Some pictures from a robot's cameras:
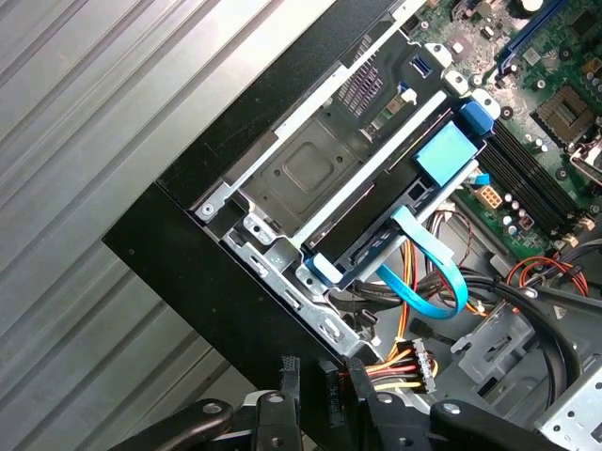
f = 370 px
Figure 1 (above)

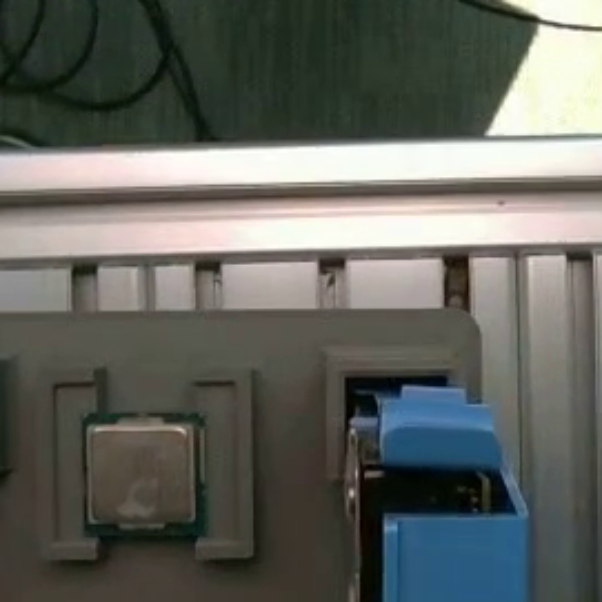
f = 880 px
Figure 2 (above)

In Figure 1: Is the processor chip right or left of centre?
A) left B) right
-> B
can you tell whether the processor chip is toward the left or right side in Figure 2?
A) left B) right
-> A
